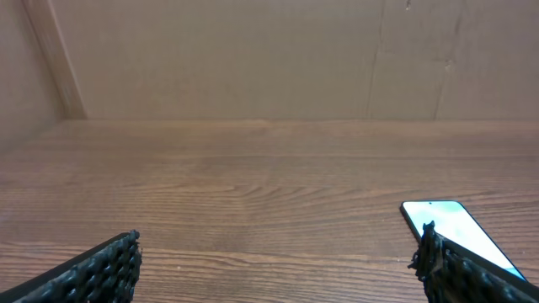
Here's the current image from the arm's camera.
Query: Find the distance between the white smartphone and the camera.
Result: 32.1cm
